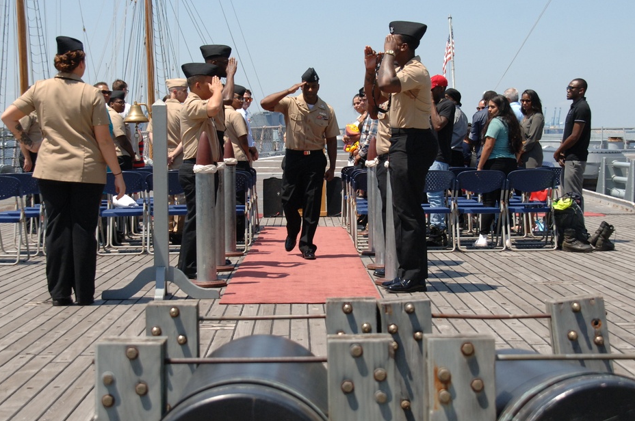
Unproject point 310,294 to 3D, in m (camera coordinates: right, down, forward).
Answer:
(-0.06, 0.76, 7.20)

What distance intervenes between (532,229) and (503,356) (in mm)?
10129

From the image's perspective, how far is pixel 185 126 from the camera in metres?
8.08

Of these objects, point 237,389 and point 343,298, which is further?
point 343,298

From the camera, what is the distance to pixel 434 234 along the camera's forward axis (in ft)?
34.8

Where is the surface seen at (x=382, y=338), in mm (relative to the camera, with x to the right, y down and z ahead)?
(191, 374, 2323)

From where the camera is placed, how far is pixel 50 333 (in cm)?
581

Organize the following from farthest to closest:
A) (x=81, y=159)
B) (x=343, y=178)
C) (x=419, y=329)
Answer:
(x=343, y=178)
(x=81, y=159)
(x=419, y=329)

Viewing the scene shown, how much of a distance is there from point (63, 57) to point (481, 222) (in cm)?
627

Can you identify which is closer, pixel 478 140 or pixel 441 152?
pixel 441 152

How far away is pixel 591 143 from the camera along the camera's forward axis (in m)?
40.5

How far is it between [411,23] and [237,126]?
4302mm

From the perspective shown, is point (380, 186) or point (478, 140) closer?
point (380, 186)

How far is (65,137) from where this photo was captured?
6710 millimetres

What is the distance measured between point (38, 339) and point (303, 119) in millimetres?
4585

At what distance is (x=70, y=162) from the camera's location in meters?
6.68

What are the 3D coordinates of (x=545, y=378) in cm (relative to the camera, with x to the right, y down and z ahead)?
(68, 50, 238)

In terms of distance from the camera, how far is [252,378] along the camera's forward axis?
7.52ft

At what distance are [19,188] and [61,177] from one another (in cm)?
312

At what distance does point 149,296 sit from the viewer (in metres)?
7.32

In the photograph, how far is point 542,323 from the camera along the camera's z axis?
606 centimetres

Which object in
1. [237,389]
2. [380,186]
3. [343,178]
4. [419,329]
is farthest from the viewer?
[343,178]

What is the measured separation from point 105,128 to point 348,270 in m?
3.11
